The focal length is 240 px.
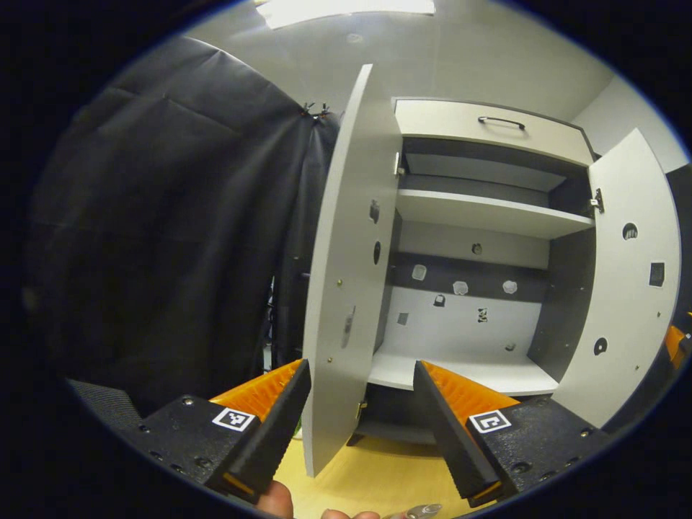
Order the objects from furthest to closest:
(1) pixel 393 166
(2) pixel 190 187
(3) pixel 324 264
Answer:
(2) pixel 190 187, (1) pixel 393 166, (3) pixel 324 264

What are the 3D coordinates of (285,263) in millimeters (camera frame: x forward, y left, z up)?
(905, 243, -18)

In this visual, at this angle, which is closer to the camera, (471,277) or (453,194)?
(453,194)

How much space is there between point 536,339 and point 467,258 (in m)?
0.383

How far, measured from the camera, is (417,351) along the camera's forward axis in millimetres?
614

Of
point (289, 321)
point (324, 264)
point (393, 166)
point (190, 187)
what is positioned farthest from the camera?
point (289, 321)

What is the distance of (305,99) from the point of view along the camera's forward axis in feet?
3.517

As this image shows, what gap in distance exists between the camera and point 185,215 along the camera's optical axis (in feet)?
1.627

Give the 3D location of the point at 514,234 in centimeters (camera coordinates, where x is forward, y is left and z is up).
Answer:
(58.1, -52.5, 9.2)

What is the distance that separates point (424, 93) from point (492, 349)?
130.6 cm

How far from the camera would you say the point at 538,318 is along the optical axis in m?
0.510

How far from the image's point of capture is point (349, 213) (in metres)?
0.226

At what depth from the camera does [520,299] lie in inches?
21.77

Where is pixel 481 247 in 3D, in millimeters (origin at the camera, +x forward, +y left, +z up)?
(621, -417, 43)

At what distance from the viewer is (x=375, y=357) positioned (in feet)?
1.782

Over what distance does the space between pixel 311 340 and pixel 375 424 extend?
0.479 m

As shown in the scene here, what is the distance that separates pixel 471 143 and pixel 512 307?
54.8 cm

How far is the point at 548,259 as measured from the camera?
523 millimetres

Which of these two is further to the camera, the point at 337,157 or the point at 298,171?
the point at 298,171

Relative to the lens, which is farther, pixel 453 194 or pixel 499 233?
pixel 499 233

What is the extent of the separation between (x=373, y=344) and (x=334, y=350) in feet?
0.683

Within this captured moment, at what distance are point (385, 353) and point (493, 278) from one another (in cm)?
41.3

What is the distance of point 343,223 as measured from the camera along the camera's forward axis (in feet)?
0.700
